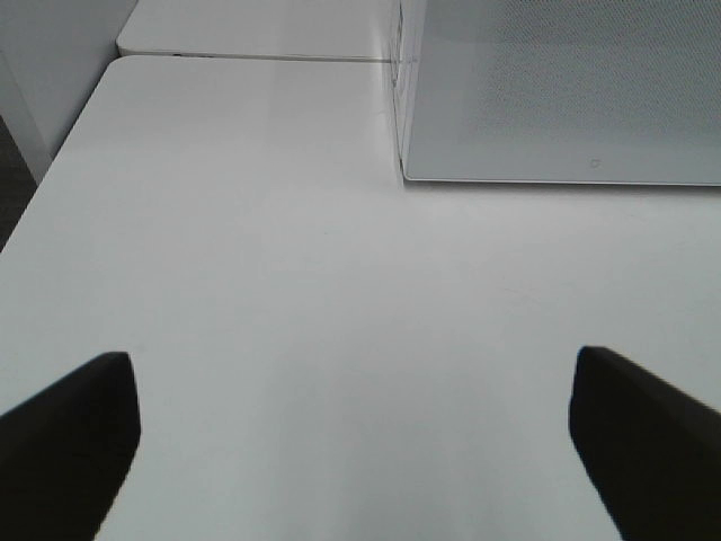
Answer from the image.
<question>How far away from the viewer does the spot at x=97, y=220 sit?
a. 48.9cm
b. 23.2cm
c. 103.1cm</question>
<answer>a.</answer>
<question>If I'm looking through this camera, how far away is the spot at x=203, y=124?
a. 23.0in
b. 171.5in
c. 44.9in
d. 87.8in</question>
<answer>a.</answer>
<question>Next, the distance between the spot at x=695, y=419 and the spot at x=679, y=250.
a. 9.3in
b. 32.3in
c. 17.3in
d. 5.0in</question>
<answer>c.</answer>
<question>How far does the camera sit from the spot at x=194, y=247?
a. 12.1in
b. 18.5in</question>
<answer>b.</answer>
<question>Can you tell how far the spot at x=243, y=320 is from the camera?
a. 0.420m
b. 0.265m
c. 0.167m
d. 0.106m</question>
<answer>a.</answer>
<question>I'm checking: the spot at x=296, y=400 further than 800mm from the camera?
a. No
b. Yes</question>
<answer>a.</answer>
